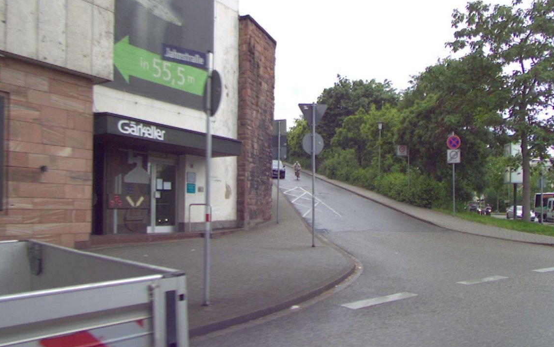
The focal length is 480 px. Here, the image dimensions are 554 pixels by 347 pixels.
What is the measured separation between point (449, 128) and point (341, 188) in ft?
35.8

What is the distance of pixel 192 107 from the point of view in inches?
611

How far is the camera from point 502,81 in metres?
23.3

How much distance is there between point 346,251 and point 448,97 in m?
13.9

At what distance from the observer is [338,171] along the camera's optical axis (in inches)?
1792

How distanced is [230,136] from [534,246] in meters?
10.4

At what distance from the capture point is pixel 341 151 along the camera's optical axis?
49.8m

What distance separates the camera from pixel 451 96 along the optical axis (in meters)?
25.3

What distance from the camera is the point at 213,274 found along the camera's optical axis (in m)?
8.13

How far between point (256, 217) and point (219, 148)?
427cm

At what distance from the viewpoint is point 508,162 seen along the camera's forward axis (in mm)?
28011

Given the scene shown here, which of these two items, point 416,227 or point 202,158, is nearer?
point 202,158

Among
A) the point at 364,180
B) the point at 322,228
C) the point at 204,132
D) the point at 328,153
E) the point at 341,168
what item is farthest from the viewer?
the point at 328,153

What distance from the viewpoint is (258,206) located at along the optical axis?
18396 mm

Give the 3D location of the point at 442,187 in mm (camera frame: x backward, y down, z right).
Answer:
(-25854, 718, 8826)

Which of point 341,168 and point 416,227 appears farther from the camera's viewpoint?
point 341,168

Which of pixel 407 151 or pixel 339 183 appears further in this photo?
pixel 339 183

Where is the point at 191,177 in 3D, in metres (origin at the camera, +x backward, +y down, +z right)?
(-15.34, 0.12, -2.71)

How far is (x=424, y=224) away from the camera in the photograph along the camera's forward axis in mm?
19569

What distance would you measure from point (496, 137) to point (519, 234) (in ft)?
65.0

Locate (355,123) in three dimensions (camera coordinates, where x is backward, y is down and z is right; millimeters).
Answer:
(-42774, -4172, 6841)

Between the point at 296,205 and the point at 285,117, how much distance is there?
7115mm

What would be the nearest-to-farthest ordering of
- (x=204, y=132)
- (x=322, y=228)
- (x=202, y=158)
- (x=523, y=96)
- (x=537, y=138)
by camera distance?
(x=204, y=132) < (x=202, y=158) < (x=322, y=228) < (x=537, y=138) < (x=523, y=96)
